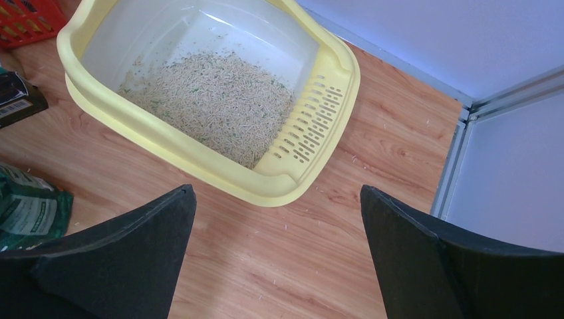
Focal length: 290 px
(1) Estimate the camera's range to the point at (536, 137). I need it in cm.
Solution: 45.5
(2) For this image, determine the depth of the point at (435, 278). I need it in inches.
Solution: 3.1
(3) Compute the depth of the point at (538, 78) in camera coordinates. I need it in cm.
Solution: 47.6
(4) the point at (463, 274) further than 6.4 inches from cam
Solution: no
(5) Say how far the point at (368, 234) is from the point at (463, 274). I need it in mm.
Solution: 73
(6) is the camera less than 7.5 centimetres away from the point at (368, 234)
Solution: no
